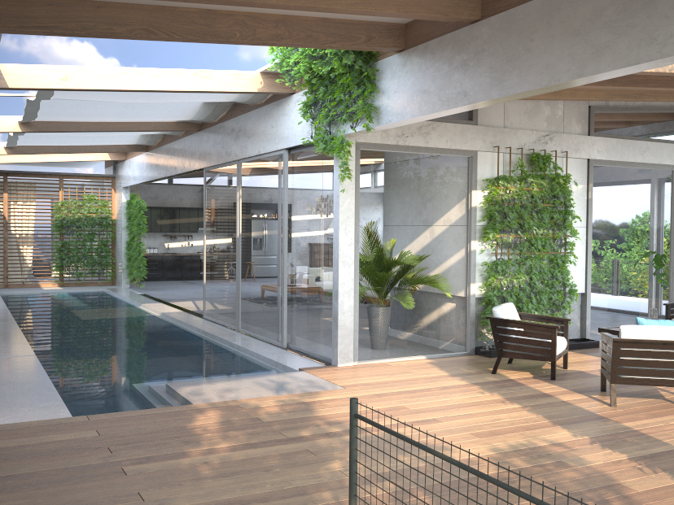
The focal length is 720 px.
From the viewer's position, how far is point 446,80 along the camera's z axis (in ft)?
21.5

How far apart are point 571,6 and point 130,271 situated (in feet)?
52.5

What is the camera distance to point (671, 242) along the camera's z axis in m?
11.2

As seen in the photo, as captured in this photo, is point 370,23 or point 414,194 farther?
point 414,194

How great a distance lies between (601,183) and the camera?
10.5 m

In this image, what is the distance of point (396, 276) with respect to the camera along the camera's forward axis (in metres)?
8.90

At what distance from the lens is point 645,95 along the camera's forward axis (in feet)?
33.0

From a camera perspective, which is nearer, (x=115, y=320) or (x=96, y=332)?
(x=96, y=332)

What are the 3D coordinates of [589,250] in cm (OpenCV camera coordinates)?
(361, -2, 1036)

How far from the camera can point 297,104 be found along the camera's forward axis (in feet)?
28.8

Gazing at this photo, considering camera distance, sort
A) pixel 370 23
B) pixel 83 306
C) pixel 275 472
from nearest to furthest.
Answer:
pixel 275 472 → pixel 370 23 → pixel 83 306

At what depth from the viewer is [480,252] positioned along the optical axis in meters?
9.47

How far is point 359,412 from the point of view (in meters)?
6.37

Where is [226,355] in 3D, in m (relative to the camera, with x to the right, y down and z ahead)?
(-1.48, 1.38, 9.64)

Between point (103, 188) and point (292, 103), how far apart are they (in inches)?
554

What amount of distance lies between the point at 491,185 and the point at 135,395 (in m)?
5.09

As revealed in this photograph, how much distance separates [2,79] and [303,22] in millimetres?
3583

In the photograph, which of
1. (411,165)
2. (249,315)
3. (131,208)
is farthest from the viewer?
(131,208)

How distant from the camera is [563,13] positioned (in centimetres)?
530

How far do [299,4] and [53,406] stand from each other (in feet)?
13.6

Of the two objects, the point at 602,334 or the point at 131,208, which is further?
the point at 131,208

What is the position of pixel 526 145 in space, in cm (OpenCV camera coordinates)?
(254, -144, 973)

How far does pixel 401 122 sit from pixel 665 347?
10.7 feet
